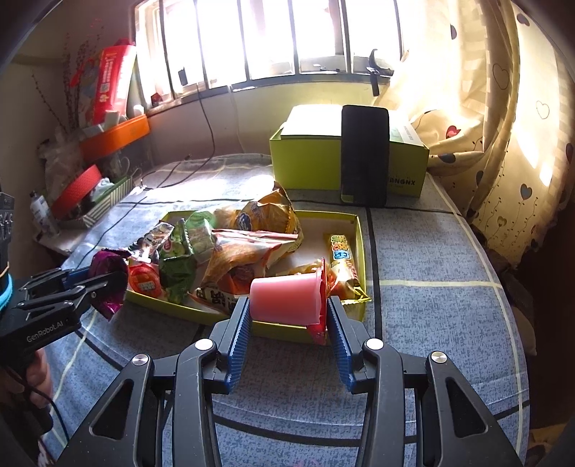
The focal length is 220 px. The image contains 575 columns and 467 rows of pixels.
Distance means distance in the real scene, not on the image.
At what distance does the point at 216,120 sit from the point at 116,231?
43.6 cm

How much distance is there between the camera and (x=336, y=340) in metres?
0.09

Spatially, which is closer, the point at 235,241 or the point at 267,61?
the point at 235,241

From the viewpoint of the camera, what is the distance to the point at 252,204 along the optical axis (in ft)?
0.77

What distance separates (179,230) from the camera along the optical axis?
208 mm

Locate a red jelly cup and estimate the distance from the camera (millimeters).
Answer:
[143, 280], 210 millimeters

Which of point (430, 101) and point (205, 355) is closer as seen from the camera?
point (205, 355)

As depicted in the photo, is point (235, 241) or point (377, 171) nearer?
point (235, 241)

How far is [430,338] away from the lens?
0.16 metres

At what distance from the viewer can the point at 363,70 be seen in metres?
0.42

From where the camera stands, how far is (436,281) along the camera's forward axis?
0.20 metres

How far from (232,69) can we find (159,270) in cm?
60.6

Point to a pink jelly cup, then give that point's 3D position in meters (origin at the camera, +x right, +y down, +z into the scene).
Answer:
(283, 298), at (-0.002, 0.026, 0.106)

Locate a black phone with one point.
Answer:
(365, 154)

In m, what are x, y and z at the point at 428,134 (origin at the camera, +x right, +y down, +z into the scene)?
(0.358, -0.277, 0.425)

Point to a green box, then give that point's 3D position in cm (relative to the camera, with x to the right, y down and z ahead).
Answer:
(312,161), at (4.3, -13.7, 34.7)

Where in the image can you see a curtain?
[503,125]

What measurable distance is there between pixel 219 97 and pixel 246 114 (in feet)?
0.35

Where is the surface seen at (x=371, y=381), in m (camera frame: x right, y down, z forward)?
(0.029, 0.047, 0.061)

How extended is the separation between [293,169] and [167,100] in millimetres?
621

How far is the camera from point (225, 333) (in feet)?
0.27

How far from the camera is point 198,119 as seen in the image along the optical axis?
0.58 m
